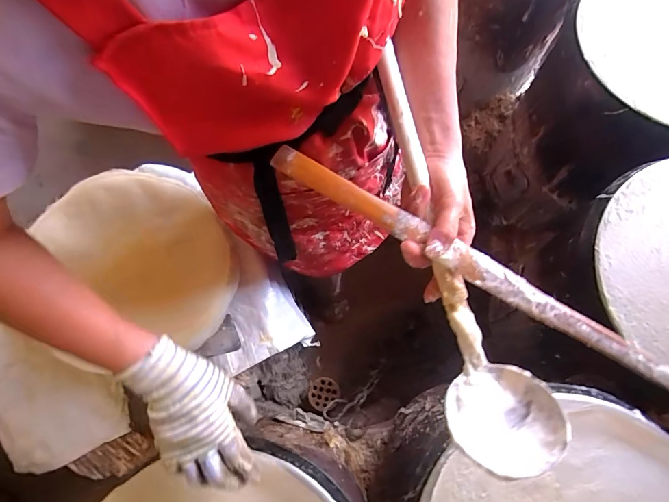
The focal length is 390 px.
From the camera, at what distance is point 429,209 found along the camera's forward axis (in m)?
0.359

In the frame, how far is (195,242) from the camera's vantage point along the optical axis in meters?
0.742

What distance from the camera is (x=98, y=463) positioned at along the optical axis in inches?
27.49

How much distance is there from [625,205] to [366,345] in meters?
0.941

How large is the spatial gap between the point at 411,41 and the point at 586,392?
0.490 m

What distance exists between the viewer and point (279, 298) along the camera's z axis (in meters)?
0.782

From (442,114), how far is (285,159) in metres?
0.162

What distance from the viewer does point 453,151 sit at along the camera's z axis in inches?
14.86

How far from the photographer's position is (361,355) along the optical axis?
1.346m

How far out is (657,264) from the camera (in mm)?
548

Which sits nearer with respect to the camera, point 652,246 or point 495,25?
point 652,246

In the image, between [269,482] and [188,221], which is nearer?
[269,482]

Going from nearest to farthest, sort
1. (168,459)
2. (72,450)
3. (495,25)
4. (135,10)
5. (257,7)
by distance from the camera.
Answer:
(135,10) → (257,7) → (168,459) → (72,450) → (495,25)

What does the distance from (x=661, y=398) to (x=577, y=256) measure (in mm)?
228

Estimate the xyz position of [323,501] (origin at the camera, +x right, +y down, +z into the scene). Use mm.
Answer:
(-13, 301, 456)

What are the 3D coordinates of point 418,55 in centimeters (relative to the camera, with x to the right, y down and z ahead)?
(8.5, -19.6, 39.1)

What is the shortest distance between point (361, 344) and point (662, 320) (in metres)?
0.945

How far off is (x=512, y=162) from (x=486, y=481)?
823 mm

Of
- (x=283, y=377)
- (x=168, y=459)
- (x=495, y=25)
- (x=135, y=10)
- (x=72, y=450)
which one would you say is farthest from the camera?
(x=283, y=377)

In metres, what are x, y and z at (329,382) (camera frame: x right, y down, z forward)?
(-0.016, 0.423, 1.232)

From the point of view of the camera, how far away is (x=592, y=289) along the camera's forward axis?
555mm

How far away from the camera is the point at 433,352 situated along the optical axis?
4.535 feet

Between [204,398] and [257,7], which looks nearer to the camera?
[257,7]
